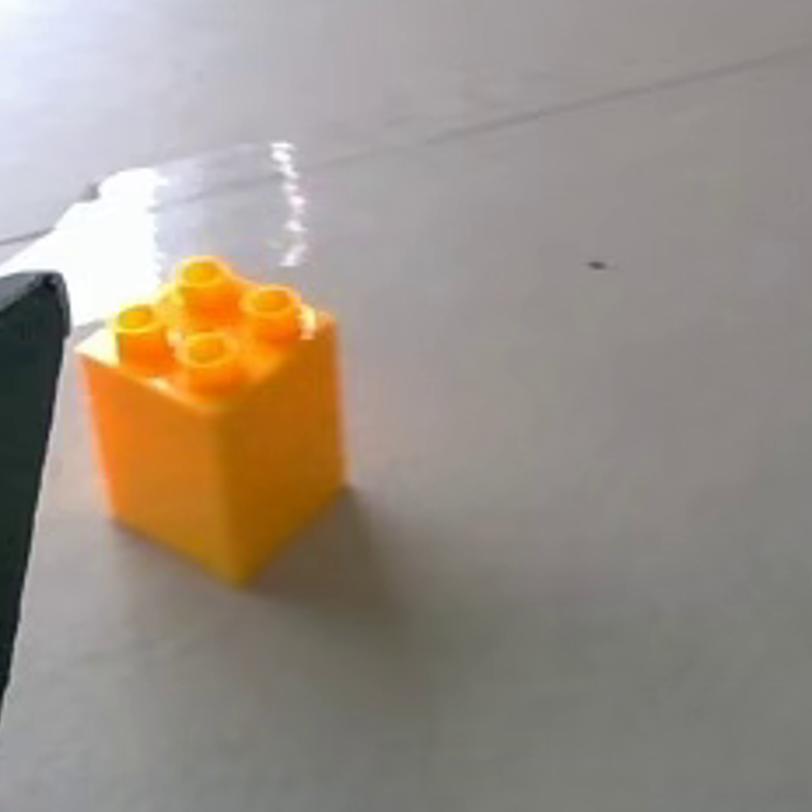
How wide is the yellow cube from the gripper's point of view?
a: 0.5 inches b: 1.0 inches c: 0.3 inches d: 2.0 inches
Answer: d
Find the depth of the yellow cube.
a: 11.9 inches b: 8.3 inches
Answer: b
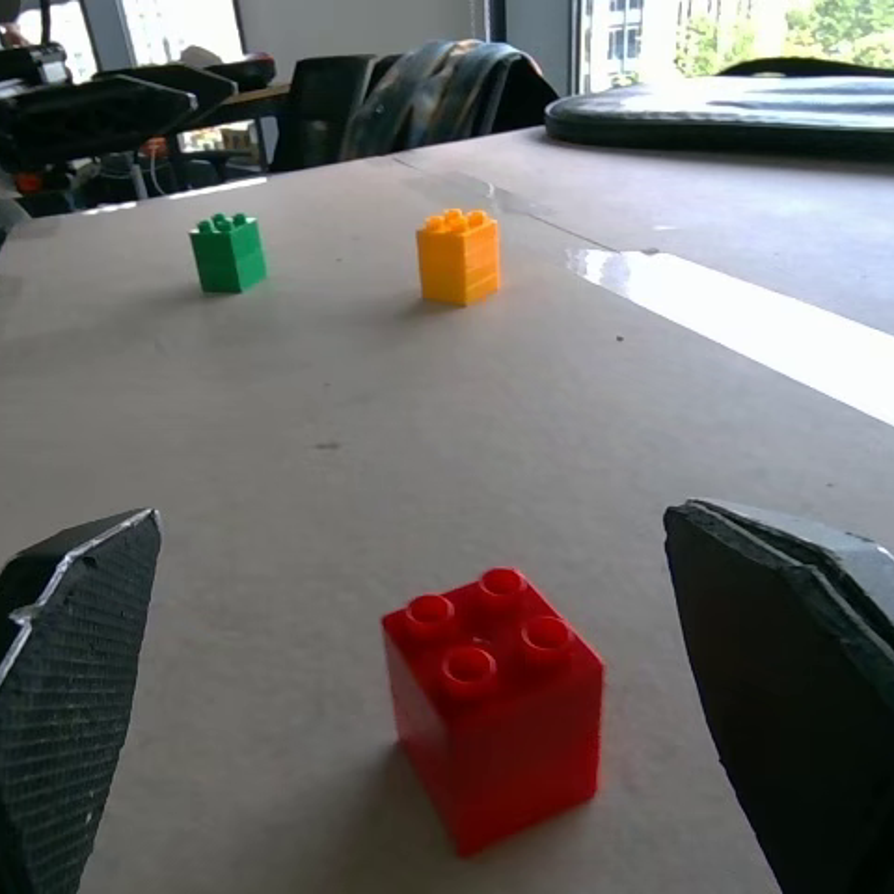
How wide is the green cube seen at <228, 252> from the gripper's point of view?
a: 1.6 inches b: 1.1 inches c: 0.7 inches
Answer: a
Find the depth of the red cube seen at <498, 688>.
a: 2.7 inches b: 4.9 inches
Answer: b
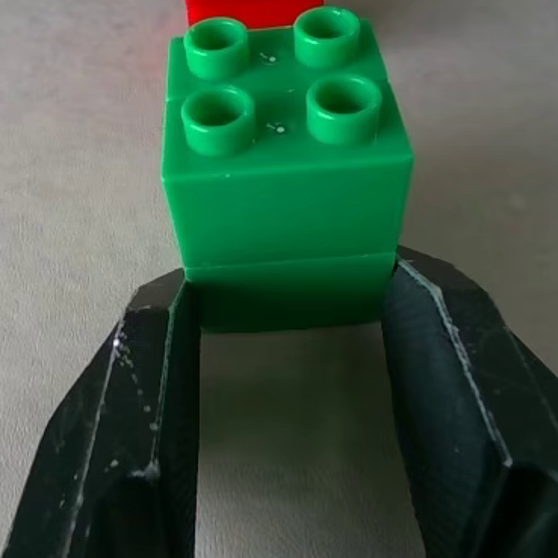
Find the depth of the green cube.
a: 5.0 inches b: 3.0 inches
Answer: b
